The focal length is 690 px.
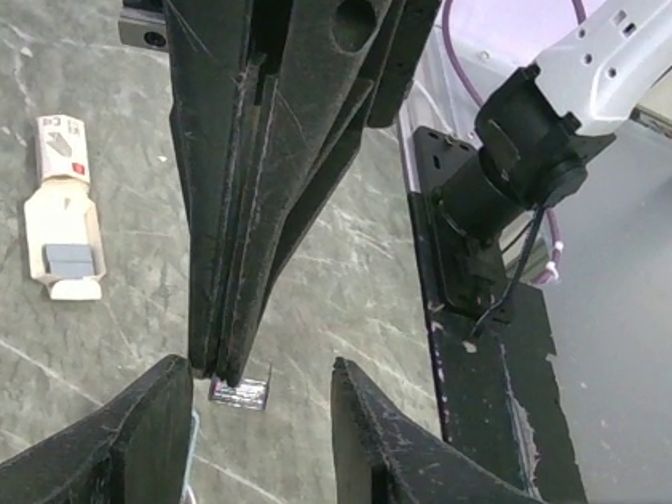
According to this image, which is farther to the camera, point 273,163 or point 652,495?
point 652,495

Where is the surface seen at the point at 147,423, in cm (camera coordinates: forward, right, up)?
(10.3, -2.9, -2.6)

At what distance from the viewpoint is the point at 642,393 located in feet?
1.977

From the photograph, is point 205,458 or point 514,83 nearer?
point 205,458

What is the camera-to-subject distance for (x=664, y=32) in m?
0.424

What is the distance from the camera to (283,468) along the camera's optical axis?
39.7 cm

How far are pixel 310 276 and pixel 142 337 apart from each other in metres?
0.137

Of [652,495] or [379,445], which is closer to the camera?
[379,445]

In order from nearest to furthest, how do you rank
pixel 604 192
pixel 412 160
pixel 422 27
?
pixel 422 27
pixel 412 160
pixel 604 192

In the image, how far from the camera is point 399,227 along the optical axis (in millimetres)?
570

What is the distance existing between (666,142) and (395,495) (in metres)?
0.968

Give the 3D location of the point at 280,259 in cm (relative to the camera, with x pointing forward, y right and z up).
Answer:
(16.0, -1.3, -0.2)

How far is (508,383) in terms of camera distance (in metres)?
0.525

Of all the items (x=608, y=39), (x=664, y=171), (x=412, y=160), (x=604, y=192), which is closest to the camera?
(x=608, y=39)

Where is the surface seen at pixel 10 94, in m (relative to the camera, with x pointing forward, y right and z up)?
(0.451, -0.218, 0.105)

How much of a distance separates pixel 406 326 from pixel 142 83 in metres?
0.269

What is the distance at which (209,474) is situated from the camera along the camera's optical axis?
0.372m

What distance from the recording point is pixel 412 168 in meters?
0.623

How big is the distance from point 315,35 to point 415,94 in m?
0.585

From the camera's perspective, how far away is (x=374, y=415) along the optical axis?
106 millimetres

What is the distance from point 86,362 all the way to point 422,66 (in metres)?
0.494

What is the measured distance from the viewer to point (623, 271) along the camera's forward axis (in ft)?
2.294

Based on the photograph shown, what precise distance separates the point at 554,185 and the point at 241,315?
0.402 metres
